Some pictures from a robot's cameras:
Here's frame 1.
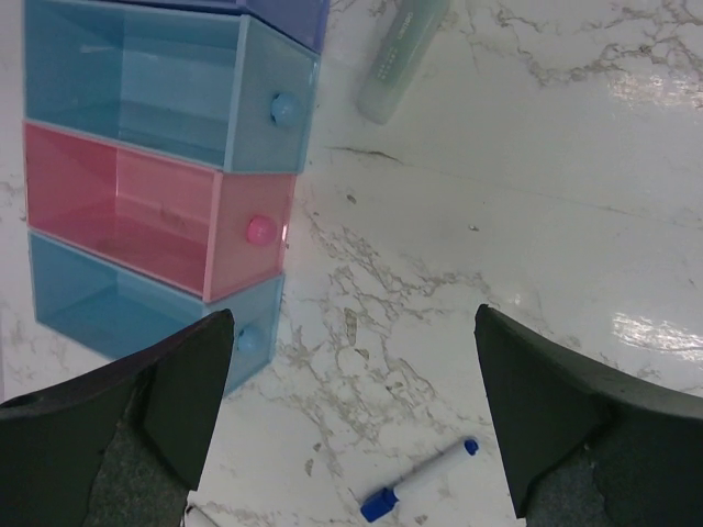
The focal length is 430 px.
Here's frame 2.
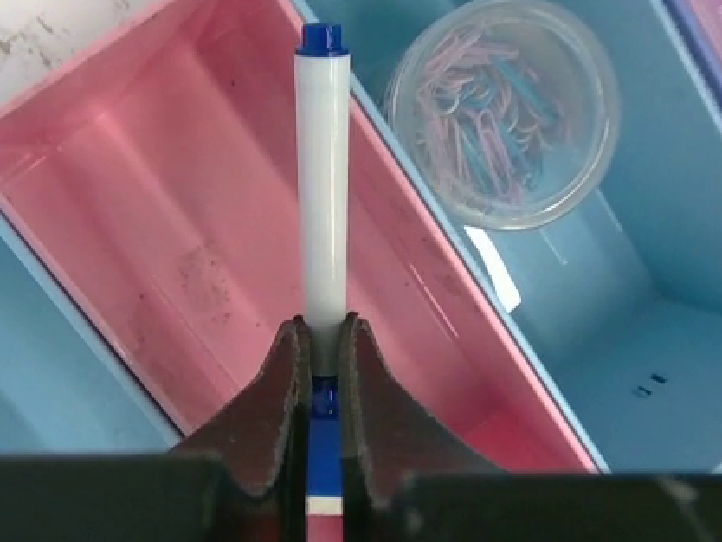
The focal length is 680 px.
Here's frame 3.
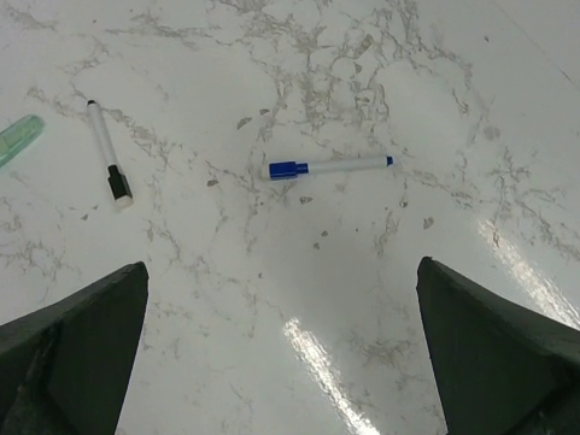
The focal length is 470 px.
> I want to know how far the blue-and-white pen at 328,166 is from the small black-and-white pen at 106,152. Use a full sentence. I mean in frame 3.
The vector from the blue-and-white pen at 328,166 to the small black-and-white pen at 106,152 has a length of 20.9cm.
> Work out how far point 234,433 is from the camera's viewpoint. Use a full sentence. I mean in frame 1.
Along the camera's viewing axis, point 234,433 is 36.0cm out.
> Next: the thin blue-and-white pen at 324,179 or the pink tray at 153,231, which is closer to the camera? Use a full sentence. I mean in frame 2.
Of the thin blue-and-white pen at 324,179 and the pink tray at 153,231, the lower depth value goes to the thin blue-and-white pen.
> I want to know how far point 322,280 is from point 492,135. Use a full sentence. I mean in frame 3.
The real-world distance between point 322,280 and point 492,135 is approximately 18.7cm.
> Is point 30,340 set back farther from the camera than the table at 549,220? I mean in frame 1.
Yes.
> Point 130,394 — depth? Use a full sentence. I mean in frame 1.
Point 130,394 lies at roughly 8.1cm from the camera.
